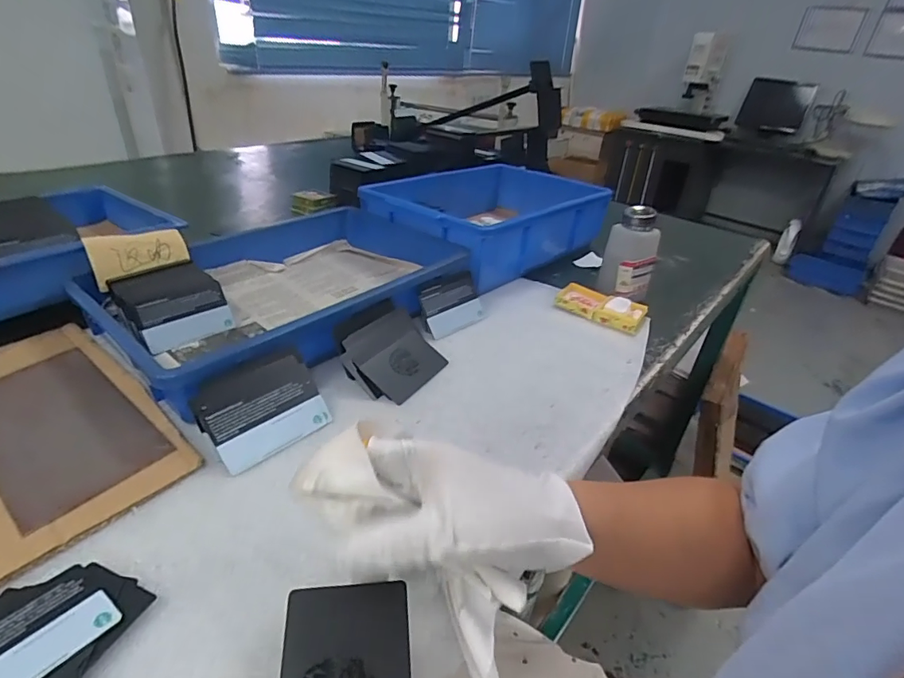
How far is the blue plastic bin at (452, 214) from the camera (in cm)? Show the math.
Endpoints: (388, 219), (603, 187)
Real size: about 35.9 cm
Size in the image = sqrt((603 - 388)^2 + (219 - 187)^2) = 217 px
Focal length: about 480 px
Depth = focal length * real size / size in the image = 480 * 35.9 / 217 = 79.4 cm
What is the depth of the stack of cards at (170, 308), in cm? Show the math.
Endpoints: (126, 322), (221, 288)
Real size: about 10.8 cm
Size in the image = sqrt((221 - 126)^2 + (322 - 288)^2) = 101 px
Depth = focal length * real size / size in the image = 480 * 10.8 / 101 = 51.3 cm
